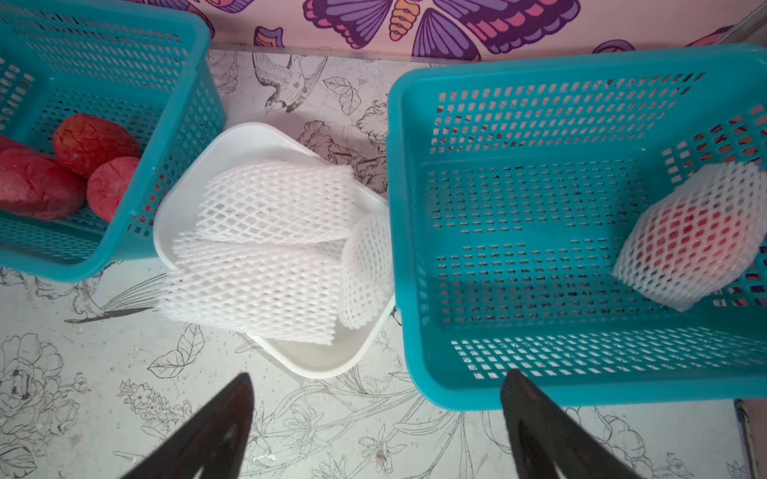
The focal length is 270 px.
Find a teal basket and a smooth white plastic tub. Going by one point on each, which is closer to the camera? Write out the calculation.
Teal basket: pixel (533, 153), depth ≈ 32.8 cm
Smooth white plastic tub: pixel (251, 142), depth ≈ 29.8 cm
Depths: 29.8 < 32.8
Answer: smooth white plastic tub
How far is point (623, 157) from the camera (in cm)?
32.8
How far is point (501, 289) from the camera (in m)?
0.30
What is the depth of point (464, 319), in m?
0.29
